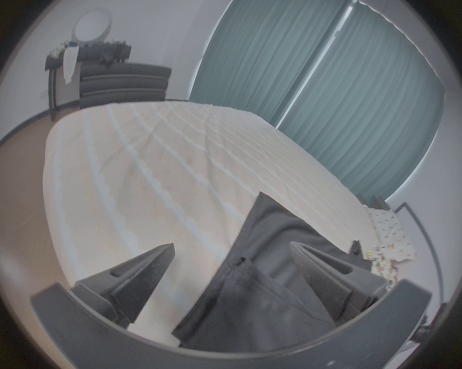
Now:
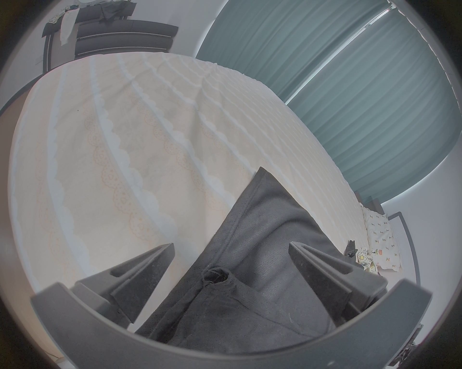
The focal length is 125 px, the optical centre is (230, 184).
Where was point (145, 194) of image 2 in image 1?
[187, 218]
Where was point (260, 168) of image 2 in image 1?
[260, 192]
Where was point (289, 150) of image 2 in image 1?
[282, 172]
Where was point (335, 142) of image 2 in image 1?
[328, 153]
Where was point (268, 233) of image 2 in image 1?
[272, 237]
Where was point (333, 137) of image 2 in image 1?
[326, 149]
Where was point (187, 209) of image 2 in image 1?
[215, 226]
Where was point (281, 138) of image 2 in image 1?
[275, 164]
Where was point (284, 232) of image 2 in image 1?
[285, 236]
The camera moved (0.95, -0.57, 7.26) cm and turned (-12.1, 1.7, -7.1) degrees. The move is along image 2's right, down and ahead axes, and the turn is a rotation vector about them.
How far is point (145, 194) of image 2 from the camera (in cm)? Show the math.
Same point in image 1: (187, 218)
Lens distortion: too large to triangulate
Depth by eye ≈ 10.5 cm
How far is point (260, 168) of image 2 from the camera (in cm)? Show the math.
Same point in image 1: (260, 192)
Lens distortion: small
Without the rotation = (260, 192) rotated by (12.1, -1.7, 7.1) degrees = (257, 169)
Parallax in x = 257 − 260 = -3 px, too small to triangulate
Depth by eye ≈ 19.5 cm
